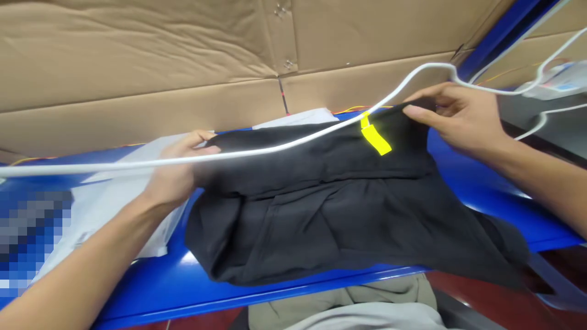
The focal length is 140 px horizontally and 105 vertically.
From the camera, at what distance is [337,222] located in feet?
0.561

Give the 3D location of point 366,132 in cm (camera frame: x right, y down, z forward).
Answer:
(6.0, -3.9, 13.0)

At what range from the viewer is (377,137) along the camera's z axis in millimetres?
132

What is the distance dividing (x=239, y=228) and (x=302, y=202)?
0.084 metres

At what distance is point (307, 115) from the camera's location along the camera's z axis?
0.335 meters

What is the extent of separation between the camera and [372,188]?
0.669ft

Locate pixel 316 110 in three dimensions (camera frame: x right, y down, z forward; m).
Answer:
(0.039, -0.169, 0.340)

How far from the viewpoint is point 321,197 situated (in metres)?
0.193

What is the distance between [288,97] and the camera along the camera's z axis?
1.069ft

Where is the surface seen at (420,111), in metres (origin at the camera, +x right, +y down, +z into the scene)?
(0.155, -0.091, 0.186)

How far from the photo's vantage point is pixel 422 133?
0.712ft

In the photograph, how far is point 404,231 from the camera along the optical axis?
6.41 inches

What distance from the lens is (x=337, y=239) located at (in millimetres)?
156
